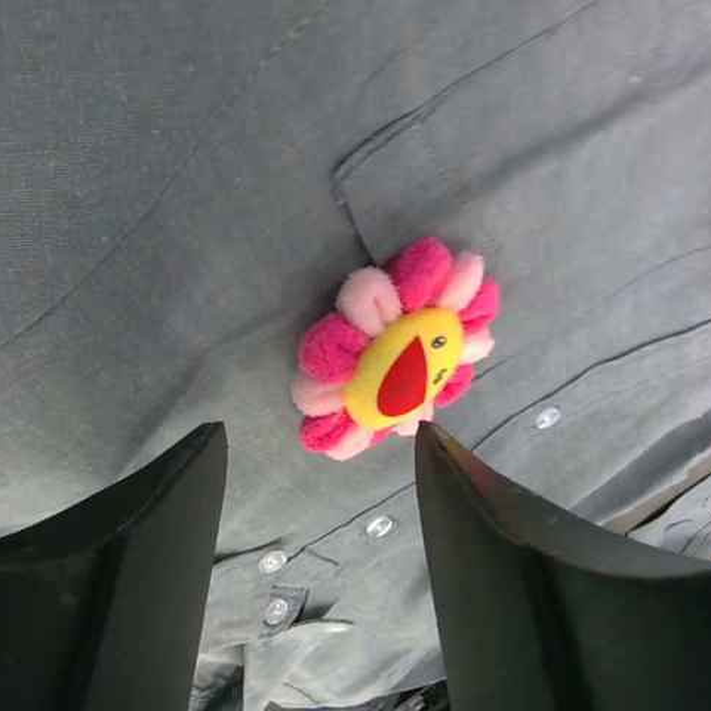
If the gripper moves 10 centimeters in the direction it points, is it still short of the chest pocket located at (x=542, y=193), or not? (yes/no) no
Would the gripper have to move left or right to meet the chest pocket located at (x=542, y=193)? right
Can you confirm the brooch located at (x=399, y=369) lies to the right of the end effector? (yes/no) yes
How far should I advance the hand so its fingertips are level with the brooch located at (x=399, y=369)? 0.016 meters
